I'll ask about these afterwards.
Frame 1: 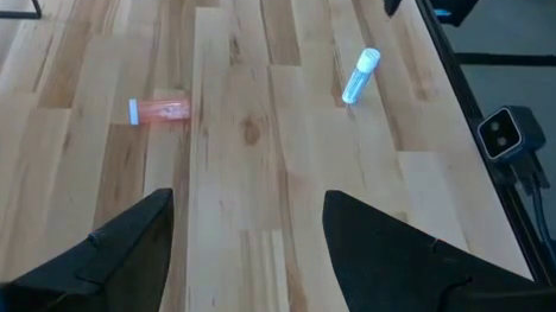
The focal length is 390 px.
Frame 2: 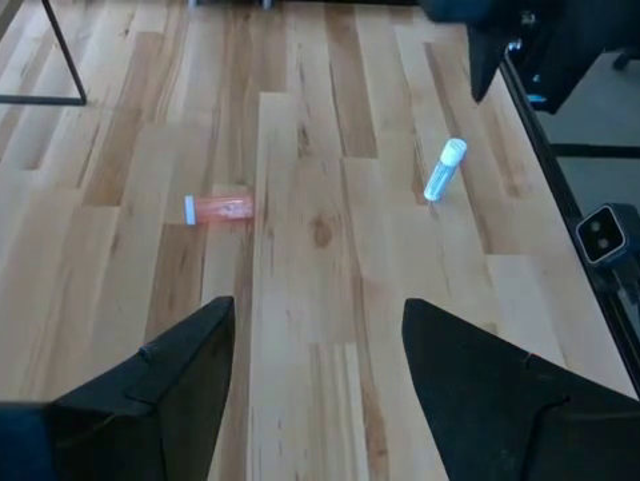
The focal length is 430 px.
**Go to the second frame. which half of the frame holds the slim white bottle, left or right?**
right

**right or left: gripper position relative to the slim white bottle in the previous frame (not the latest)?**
left

